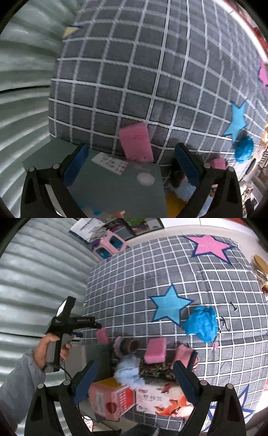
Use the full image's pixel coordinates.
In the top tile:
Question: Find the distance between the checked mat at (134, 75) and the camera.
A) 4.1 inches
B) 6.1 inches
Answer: B)

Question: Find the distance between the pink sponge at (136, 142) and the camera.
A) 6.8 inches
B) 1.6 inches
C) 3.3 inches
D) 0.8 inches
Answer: A)

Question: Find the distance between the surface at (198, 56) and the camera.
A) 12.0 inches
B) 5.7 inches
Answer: B)

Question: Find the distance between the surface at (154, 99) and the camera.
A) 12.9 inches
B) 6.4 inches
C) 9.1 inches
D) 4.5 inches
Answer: B)

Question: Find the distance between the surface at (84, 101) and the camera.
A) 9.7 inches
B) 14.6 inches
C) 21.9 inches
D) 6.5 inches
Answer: D)

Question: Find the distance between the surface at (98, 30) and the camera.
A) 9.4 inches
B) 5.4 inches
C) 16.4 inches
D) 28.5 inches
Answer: B)

